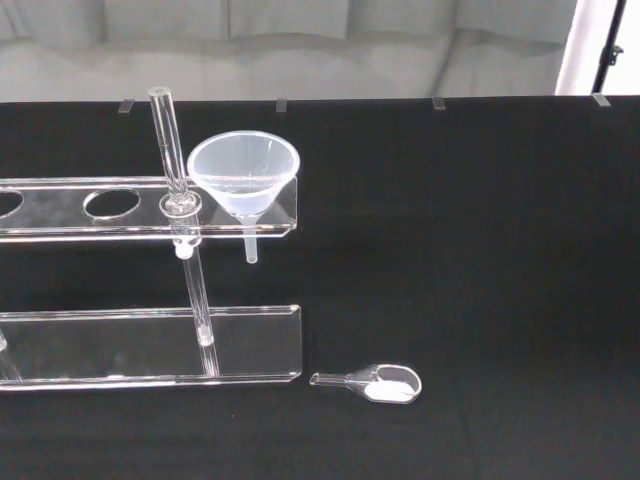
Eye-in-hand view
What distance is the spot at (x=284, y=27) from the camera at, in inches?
It's 47.4 in away.
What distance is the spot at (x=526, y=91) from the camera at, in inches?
It's 51.8 in away.
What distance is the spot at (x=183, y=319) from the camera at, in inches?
It's 26.0 in away.
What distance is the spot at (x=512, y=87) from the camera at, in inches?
It's 51.4 in away.
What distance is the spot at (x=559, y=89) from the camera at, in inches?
It's 52.3 in away.
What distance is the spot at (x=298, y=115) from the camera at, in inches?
It's 39.8 in away.
